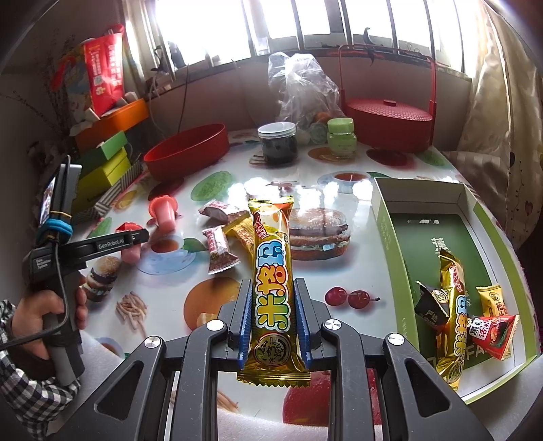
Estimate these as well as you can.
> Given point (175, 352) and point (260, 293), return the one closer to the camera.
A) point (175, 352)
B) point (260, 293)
A
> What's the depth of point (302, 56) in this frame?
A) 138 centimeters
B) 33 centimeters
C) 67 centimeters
B
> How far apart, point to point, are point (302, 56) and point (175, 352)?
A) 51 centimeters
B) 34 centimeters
A
